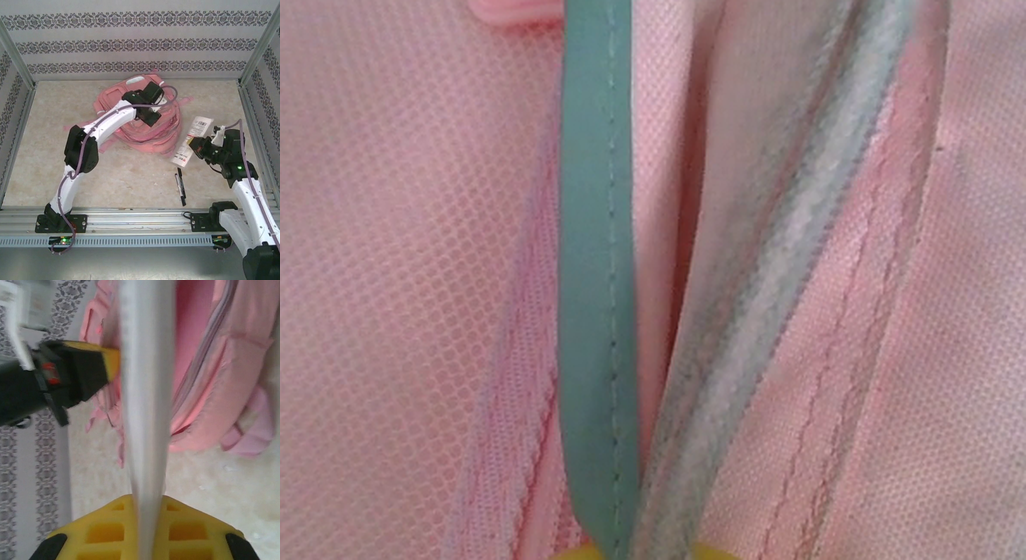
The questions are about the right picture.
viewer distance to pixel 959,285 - 111 millimetres
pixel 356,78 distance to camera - 136 millimetres
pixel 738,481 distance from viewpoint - 99 millimetres
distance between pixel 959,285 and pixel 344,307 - 108 millimetres
